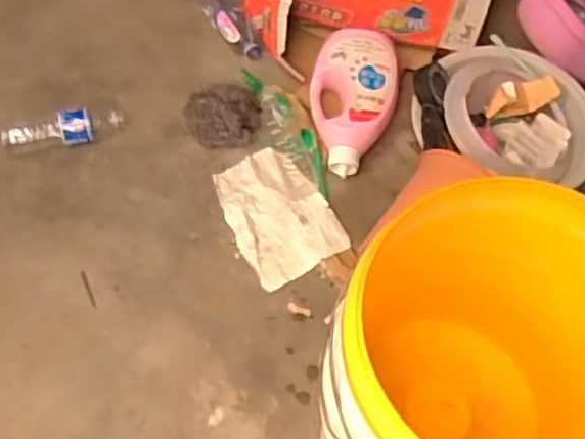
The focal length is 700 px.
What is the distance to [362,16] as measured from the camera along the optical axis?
157.5 cm

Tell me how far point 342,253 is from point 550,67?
1.915 ft

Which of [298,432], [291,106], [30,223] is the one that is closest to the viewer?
[298,432]

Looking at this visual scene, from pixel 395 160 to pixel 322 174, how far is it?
166mm

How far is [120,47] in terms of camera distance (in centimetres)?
155.5

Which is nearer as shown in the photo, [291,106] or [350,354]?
[350,354]

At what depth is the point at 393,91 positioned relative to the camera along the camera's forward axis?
4.596ft

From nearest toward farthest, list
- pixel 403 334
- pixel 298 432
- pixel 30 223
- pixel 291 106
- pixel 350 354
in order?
1. pixel 350 354
2. pixel 403 334
3. pixel 298 432
4. pixel 30 223
5. pixel 291 106

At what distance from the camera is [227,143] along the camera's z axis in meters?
1.384

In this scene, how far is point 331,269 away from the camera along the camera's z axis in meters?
1.280

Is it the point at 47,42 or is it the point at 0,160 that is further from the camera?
the point at 47,42

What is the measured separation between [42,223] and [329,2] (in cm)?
79.8

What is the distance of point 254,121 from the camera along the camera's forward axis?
138.1 cm

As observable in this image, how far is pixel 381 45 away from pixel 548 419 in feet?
2.611

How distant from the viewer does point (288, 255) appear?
4.228 ft

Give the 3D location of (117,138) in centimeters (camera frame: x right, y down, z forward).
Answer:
(-35.0, -16.0, 141.9)

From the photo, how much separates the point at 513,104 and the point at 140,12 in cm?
84.2

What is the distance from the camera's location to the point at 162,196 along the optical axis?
53.10 inches

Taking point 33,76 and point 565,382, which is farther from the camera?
point 33,76

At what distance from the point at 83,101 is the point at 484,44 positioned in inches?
32.82

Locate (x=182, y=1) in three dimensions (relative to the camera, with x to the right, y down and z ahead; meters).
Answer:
(-0.248, -0.492, 1.622)

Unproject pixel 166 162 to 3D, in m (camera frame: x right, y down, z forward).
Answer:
(-0.248, -0.112, 1.396)

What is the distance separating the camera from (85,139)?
1.376 m
